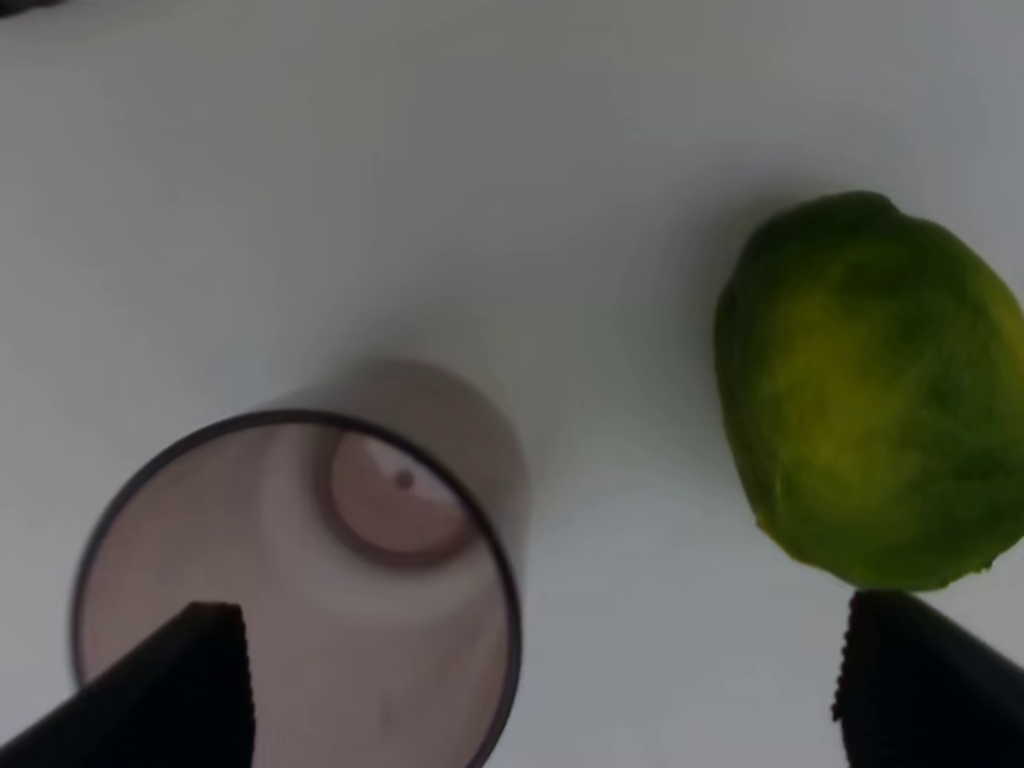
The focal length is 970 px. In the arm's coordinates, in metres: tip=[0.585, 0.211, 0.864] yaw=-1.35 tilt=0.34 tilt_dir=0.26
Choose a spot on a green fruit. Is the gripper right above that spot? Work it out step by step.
Green fruit: at (872, 392)
Where the gripper would land: (539, 486)
Error right in the picture ≈ 0.057 m
Error up in the picture ≈ 0.026 m
Picture right, in the arm's axes = (cos(yaw), sin(yaw)) = (cos(-1.35), sin(-1.35)) = (0.219, -0.976)
Picture up, in the arm's axes = (-sin(yaw), cos(yaw)) = (0.976, 0.219)
Move = error right * picture right + error up * picture up = 0.057 * (0.219, -0.976) + 0.026 * (0.976, 0.219) = (0.038, -0.050) m
Goal = tip + move = (0.585, 0.211) + (0.038, -0.050) = (0.623, 0.161) m
Distance to move = sqrt(0.038^2 + (-0.050)^2) = 0.063 m
Lined up (within 0.02 m)? 0.063 >= 0.02, so no
